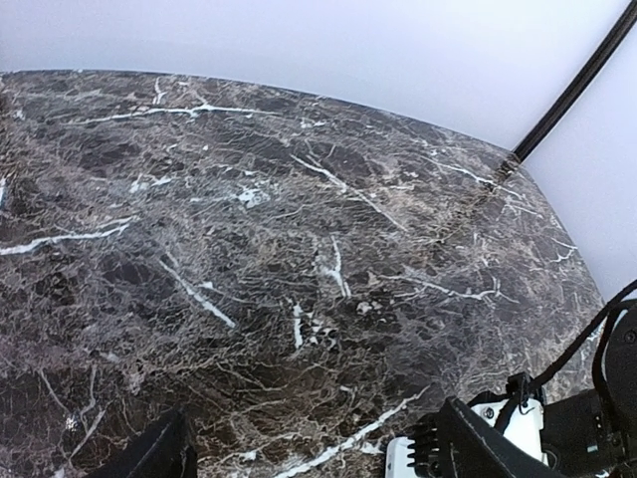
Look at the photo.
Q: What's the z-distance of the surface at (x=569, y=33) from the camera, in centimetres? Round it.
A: Somewhere near 50 centimetres.
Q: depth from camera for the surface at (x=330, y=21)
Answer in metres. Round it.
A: It's about 0.46 metres away.
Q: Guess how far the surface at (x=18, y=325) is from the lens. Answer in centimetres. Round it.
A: 19 centimetres.
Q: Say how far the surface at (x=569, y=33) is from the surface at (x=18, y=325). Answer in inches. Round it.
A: Straight line: 40 inches.
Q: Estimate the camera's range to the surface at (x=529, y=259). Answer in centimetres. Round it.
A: I'd estimate 48 centimetres.
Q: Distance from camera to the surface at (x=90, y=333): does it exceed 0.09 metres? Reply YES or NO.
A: YES
